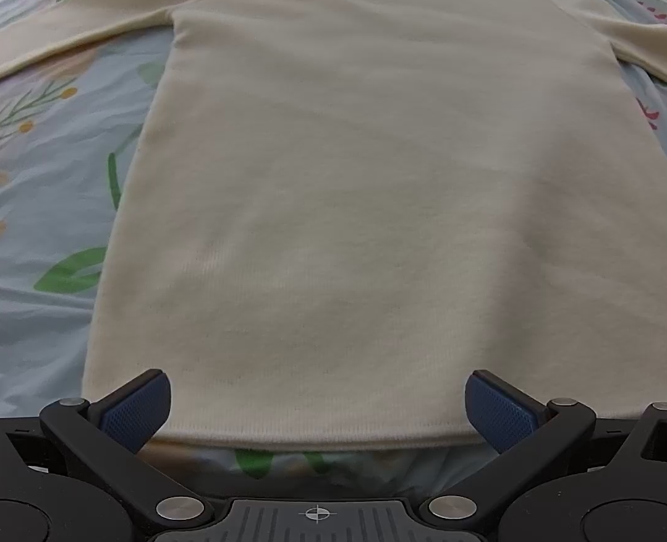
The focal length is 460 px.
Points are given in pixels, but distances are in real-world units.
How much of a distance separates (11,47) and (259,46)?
257 mm

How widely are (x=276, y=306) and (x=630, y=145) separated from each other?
0.917ft

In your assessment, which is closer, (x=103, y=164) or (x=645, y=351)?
(x=645, y=351)

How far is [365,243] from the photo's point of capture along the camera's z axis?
0.234 m

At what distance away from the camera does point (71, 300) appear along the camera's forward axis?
0.706 ft

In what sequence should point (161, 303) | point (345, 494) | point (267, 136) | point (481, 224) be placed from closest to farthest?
point (345, 494), point (161, 303), point (481, 224), point (267, 136)

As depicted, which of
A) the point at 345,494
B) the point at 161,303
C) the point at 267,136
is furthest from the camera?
the point at 267,136

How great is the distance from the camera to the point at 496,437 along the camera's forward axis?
0.389 ft

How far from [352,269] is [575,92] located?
23.7 cm

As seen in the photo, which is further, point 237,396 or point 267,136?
point 267,136

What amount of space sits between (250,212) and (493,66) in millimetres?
218

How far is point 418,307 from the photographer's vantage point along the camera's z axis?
0.715ft

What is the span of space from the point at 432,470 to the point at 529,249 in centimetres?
12.5

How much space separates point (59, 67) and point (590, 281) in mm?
413

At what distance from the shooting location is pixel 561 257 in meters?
0.236

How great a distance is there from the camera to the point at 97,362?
0.193 metres

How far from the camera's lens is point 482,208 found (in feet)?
0.799

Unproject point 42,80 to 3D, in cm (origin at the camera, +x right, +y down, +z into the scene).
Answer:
(-23.4, -15.4, 29.7)

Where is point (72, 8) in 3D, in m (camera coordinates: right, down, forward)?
(-0.252, -0.255, 0.345)

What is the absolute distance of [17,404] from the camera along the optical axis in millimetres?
184

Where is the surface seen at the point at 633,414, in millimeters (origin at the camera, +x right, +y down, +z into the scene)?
(158, 76, 197)

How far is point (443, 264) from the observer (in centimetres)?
22.9

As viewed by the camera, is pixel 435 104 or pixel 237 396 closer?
pixel 237 396
